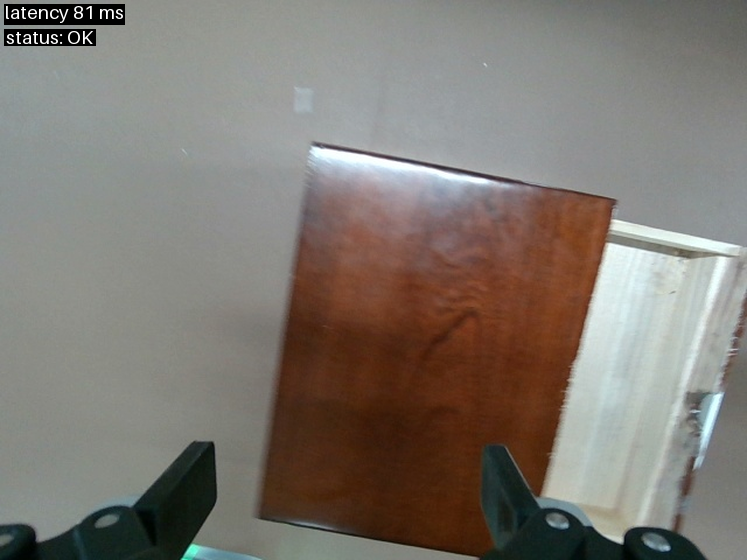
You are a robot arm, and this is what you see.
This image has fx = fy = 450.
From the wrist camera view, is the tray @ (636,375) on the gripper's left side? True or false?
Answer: false
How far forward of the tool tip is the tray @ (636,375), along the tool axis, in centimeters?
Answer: approx. 31.8 centimeters
